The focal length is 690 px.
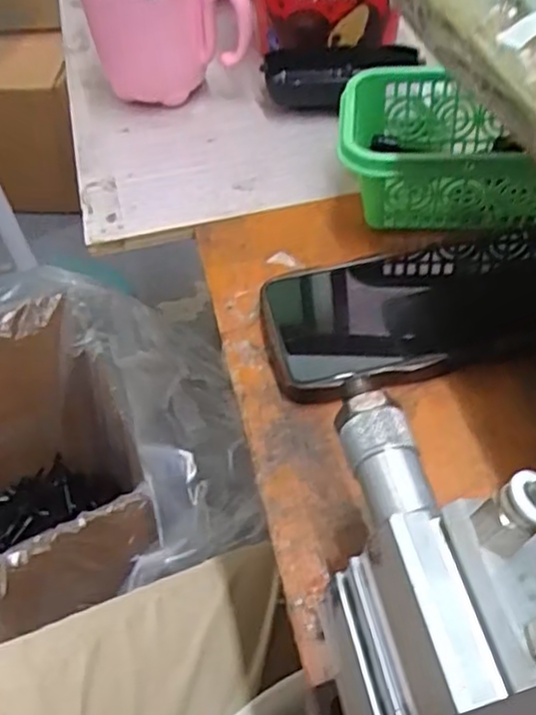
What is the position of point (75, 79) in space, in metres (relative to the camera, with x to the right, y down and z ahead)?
(-0.143, -0.208, 0.532)

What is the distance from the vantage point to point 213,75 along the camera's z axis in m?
0.517

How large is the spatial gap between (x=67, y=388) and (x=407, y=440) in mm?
625

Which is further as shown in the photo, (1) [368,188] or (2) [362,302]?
(2) [362,302]

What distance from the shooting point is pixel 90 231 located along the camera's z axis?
1.403 feet

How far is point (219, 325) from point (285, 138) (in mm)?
172

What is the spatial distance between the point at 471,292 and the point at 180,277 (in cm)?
98.0

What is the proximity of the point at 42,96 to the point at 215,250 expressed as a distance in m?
1.081

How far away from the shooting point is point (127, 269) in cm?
132.3

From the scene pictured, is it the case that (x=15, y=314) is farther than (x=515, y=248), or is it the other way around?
(x=15, y=314)

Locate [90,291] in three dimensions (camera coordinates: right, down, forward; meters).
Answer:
(-0.197, -0.073, 0.785)

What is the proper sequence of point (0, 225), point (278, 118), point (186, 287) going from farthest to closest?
point (186, 287), point (0, 225), point (278, 118)

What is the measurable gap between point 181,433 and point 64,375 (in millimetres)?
270

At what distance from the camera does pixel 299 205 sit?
16.63 inches

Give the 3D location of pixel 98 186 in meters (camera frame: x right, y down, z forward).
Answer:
(-0.108, -0.109, 0.452)

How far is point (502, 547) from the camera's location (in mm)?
173

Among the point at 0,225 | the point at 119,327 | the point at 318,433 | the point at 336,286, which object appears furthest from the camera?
the point at 0,225

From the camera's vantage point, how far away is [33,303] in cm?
76.5

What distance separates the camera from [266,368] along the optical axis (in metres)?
0.341

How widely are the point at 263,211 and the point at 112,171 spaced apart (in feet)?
0.351

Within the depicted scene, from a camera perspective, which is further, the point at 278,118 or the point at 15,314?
the point at 15,314

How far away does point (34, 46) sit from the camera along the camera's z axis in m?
1.277

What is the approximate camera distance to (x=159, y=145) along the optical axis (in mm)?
472
